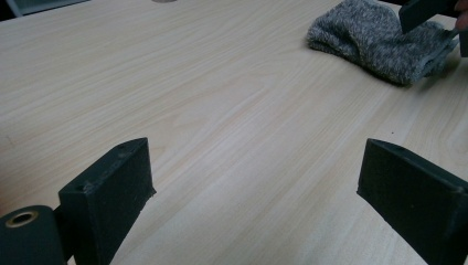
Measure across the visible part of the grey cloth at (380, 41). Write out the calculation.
True size ~ 13.8 cm
Endpoints: (317, 19), (444, 63)
Apparent size = sqrt((444 - 317)**2 + (63 - 19)**2) = 134 px
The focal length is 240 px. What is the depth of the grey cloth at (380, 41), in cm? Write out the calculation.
Depth = focal length * true size / apparent size = 240 * 13.8 / 134 = 24.7 cm
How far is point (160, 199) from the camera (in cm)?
15.2
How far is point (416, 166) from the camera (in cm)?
7.2
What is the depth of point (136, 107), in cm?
21.2
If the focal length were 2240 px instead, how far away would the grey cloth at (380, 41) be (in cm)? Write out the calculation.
Depth = focal length * true size / apparent size = 2240 * 13.8 / 134 = 230.7 cm
